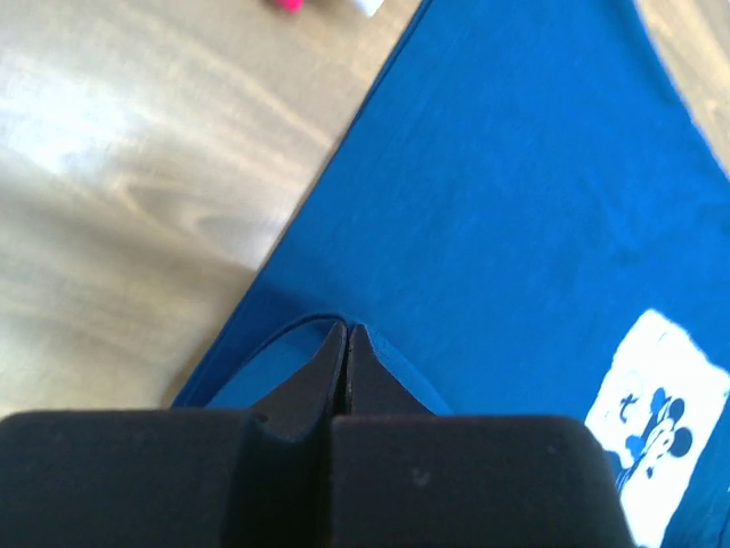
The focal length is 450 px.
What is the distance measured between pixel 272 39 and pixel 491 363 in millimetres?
206

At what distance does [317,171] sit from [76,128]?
0.091 m

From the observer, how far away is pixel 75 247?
0.161 metres

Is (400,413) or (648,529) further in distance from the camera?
(648,529)

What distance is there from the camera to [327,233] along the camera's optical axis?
0.206 meters

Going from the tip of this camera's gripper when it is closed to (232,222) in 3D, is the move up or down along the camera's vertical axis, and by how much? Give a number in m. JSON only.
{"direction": "up", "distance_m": 0.043}

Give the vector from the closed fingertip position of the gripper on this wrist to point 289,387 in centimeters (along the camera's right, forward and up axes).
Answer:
(-1.0, -5.7, -0.4)

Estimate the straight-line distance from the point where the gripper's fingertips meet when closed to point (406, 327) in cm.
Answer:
9.0

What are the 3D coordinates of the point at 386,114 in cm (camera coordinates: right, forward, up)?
(0.8, 20.8, 7.7)

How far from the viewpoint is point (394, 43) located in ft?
0.672

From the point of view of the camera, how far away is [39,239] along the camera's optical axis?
0.156 meters

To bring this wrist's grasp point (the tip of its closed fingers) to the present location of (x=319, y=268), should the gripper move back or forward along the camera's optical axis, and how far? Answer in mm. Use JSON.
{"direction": "forward", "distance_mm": 58}

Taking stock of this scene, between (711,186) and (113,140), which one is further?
(711,186)

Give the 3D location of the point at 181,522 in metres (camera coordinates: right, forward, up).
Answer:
(-0.012, 0.029, -0.016)

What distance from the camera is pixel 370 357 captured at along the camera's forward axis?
0.112m

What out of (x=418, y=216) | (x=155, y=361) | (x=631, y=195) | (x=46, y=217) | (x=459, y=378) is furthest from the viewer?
(x=631, y=195)

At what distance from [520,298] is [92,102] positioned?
0.766 feet

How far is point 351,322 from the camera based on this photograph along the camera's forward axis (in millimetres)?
219

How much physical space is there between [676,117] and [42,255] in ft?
1.256

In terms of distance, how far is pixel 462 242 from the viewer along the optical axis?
0.796ft

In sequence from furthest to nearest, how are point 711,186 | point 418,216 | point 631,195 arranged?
point 711,186 > point 631,195 > point 418,216

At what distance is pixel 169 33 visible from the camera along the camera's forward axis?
16.3 centimetres

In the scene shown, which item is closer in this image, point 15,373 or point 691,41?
point 15,373

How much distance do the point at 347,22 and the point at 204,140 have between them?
0.268 feet

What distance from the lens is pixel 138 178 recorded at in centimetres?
16.7

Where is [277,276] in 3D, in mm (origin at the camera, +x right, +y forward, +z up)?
(-40, 199, 1)

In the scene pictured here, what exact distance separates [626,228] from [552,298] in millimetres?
82
